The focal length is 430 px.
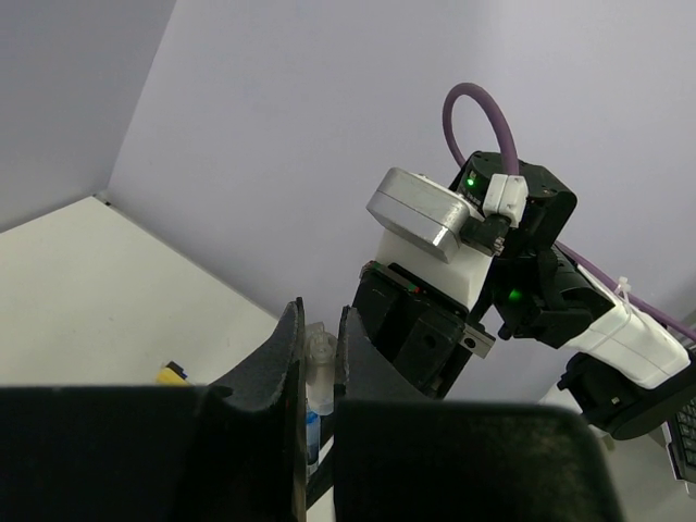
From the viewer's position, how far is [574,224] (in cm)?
71.4

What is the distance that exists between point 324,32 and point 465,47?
0.703ft

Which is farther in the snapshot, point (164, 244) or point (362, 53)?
point (164, 244)

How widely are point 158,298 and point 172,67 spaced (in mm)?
387

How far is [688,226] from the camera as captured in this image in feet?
2.248

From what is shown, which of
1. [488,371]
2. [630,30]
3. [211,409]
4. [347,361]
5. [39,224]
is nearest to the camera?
[211,409]

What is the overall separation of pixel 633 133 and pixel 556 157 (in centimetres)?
11.2

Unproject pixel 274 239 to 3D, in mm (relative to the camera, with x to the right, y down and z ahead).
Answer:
(-137, -46, 817)

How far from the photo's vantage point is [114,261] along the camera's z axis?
0.705 m

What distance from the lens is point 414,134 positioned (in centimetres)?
69.1

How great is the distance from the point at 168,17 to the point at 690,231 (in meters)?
0.912

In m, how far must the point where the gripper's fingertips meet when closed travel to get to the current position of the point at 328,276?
0.683

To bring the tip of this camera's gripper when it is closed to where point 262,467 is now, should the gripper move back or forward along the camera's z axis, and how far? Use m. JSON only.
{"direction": "back", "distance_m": 0.094}

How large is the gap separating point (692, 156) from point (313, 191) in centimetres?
59.8

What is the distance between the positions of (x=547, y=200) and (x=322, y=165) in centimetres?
53.0

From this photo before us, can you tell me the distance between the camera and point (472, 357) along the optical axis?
2.831ft

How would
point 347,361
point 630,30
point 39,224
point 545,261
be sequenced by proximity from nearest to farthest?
point 347,361 < point 545,261 < point 630,30 < point 39,224

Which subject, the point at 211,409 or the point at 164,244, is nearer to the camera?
the point at 211,409

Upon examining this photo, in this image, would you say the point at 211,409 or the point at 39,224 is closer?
the point at 211,409

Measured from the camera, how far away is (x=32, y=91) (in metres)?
0.526

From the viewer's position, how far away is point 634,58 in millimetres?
599

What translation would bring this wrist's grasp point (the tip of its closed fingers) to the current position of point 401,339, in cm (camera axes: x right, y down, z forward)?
(3.6, 2.3, 7.9)

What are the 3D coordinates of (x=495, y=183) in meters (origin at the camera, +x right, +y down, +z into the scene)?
(0.066, -0.036, 0.189)

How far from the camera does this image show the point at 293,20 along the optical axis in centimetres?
64.8

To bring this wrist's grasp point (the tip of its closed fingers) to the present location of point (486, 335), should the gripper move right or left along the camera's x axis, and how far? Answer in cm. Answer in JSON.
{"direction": "right", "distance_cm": 7.9}

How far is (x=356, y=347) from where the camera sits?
0.334ft

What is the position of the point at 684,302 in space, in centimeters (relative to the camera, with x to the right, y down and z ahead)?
(59.6, 6.9, 74.1)
